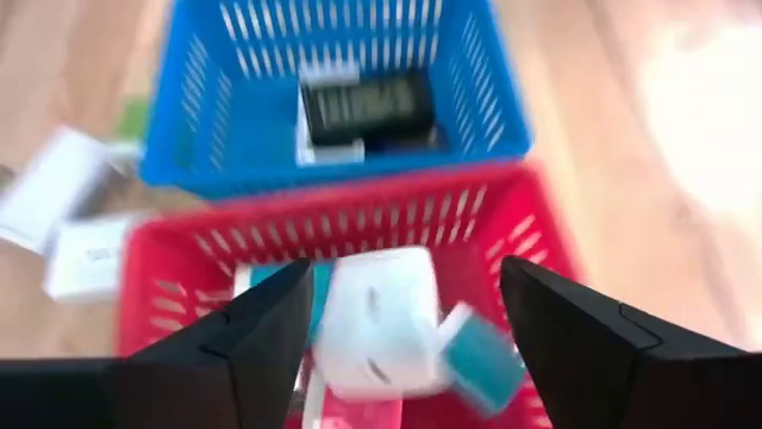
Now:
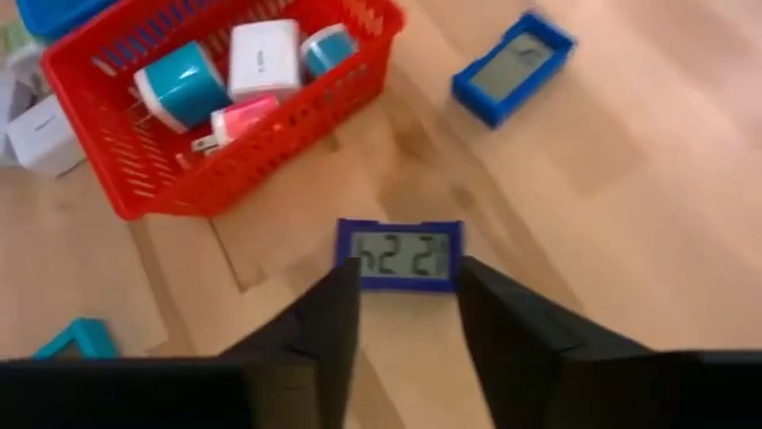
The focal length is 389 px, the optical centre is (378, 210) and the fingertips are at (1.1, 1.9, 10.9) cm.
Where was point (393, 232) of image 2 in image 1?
out of view
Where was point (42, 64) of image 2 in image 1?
[128, 237]
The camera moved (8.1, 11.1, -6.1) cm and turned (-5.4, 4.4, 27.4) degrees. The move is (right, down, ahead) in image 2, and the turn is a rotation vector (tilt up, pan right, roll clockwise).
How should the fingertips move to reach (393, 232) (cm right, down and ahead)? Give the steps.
Match in image 1: out of view, so can't triangulate
Depth by eye ≈ 18.7 cm
Right of the camera = (x − centre x) × depth / focal length = (393 − 378) × 18.7 / 389 = 0.7 cm
Down from the camera = (y − centre y) × depth / focal length = (232 − 210) × 18.7 / 389 = 1.1 cm
Offset = (right, down, depth) − fingertips = (0.7, 1.1, 18.7) − (1.1, 1.9, 10.9) = (-0.4, -0.8, 7.8) cm
Between the fingers? no
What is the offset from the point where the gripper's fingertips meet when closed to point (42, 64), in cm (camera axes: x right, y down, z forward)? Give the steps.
Match in image 1: (128, 237)
Lens distortion: small
With the camera's turn undone = (128, 237) rotated by (5.4, -4.4, -27.4) degrees = (123, 325)
Shift in y = 325 − 64 = 261 px
Pixels from centre = 325 − 210 = 115 px
Depth = (focal length × move down − pixels from centre × move ahead) / shift = (389 × 11.1 − 115 × (-6.1)) / 261 = (4317.9 − (-701.5)) / 261 = 5019.4 / 261 = 19.2 cm
Right of the camera ≈ -16.8 cm
Down from the camera ≈ -7.3 cm
Offset = (right, down, depth) − fingertips = (-16.8, -7.3, 19.2) − (1.1, 1.9, 10.9) = (-17.9, -9.2, 8.3) cm
Between the fingers? no
